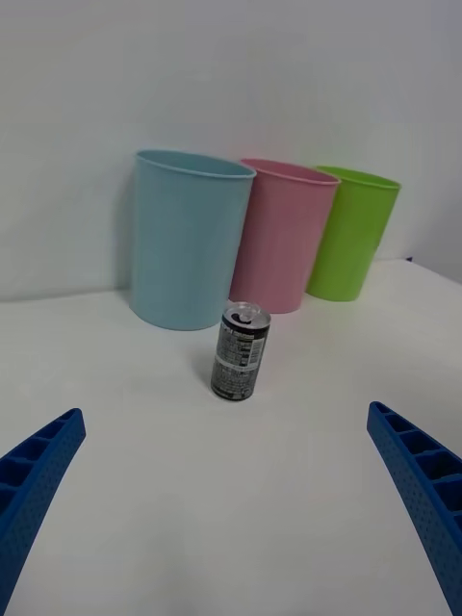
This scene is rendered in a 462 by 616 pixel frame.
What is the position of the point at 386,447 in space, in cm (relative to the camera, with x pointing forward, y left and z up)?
(13.8, -5.7, -5.0)

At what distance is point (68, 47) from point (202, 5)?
186 millimetres

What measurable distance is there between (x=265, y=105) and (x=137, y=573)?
631 millimetres

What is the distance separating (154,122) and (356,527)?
542mm

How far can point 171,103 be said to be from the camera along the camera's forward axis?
531 millimetres

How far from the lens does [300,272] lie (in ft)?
2.029

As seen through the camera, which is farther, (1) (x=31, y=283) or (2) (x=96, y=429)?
(1) (x=31, y=283)

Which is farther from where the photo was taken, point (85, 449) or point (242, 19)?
point (242, 19)

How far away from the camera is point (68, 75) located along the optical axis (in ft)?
1.490

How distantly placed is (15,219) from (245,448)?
415 mm

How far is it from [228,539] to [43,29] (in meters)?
0.552

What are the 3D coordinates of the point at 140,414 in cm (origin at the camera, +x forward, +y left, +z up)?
(39.3, 9.3, -10.9)

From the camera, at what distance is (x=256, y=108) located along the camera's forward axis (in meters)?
0.603

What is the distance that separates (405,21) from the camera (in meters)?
0.673

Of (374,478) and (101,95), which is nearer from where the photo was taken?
(374,478)

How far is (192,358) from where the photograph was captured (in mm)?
497

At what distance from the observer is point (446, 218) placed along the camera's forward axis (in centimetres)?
107.2

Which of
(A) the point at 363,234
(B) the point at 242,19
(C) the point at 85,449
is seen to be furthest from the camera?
(A) the point at 363,234

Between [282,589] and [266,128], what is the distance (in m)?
0.619

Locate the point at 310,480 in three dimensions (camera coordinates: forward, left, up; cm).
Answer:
(35.1, -7.5, -15.9)

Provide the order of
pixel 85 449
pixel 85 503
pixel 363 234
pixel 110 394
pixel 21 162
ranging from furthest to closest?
pixel 363 234 → pixel 21 162 → pixel 110 394 → pixel 85 449 → pixel 85 503

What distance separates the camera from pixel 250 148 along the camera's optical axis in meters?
0.632

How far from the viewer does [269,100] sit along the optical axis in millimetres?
609
